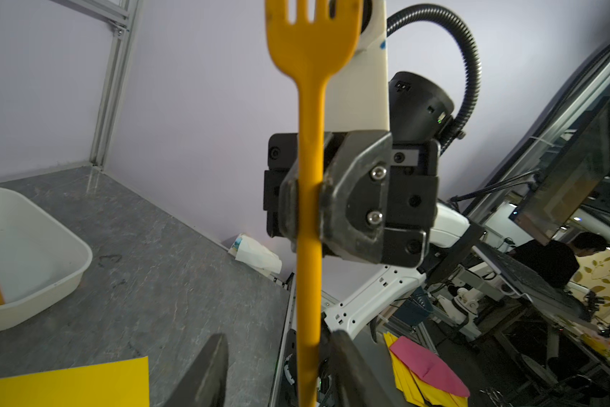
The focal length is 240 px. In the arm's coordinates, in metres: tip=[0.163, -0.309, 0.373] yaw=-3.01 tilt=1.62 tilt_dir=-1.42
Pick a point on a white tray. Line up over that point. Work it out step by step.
White tray: at (48, 291)
Where the gripper would land: below the picture
Gap right in the picture ≈ -0.223 m
Gap up in the picture ≈ 0.218 m
Picture right, in the arm's axes = (cos(yaw), sin(yaw)) = (cos(-3.01), sin(-3.01)) = (-0.991, -0.131)
Picture up, in the arm's axes = (-sin(yaw), cos(yaw)) = (0.131, -0.991)
Move = gap right × picture right + gap up × picture up = -0.223 × (-0.991, -0.131) + 0.218 × (0.131, -0.991) = (0.250, -0.187) m
Target = tip + move = (0.163, -0.309) + (0.250, -0.187) = (0.413, -0.496) m
Distance to move = √(0.250² + (-0.187)²) = 0.312 m
Lined up to begin with (within 0.02 m)? 0.312 ≥ 0.02, so no
